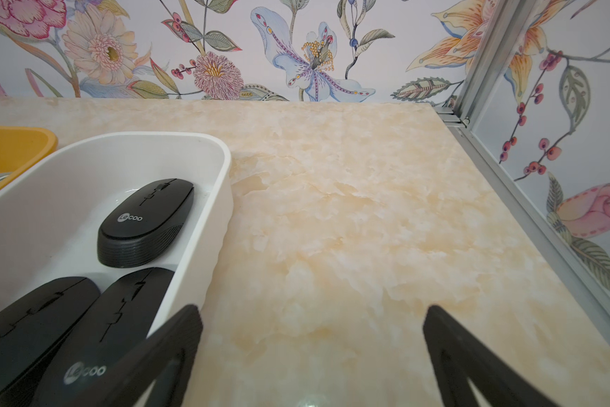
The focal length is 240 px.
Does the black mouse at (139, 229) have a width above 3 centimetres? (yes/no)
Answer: Yes.
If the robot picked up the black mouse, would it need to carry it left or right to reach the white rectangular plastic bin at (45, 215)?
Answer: left
